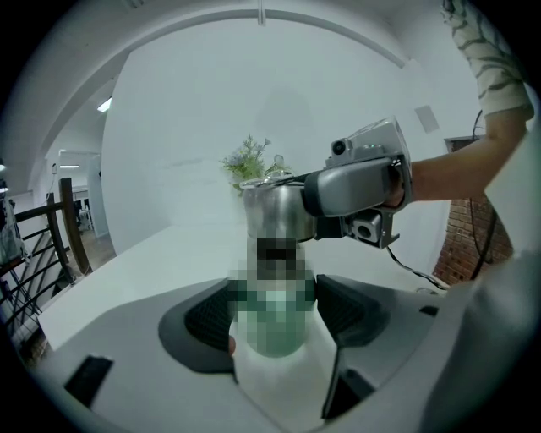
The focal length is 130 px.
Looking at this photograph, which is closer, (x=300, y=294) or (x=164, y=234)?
(x=300, y=294)

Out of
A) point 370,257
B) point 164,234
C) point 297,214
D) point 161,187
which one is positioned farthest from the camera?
point 161,187

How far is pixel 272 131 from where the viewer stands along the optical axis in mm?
480

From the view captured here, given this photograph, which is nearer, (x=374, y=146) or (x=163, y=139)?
(x=374, y=146)

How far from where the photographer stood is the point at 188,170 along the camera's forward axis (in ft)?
1.568

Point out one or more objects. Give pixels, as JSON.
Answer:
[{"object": "lid", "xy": [270, 179]}]

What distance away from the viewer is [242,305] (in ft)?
0.316

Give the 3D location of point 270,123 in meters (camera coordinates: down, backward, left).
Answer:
(-0.390, -0.472, 0.005)

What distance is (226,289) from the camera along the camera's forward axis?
9.1cm

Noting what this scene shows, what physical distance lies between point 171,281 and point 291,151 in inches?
23.02

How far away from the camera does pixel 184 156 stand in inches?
18.21

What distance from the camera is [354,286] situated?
0.075 m

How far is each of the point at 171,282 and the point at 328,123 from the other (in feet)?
2.589

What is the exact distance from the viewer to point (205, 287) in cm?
8.3

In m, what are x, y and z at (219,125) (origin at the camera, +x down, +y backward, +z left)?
(-0.383, -0.451, 0.223)

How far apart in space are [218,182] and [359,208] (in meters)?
0.538

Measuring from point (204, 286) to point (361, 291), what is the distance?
4.37 inches

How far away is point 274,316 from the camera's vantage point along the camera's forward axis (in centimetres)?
9.0
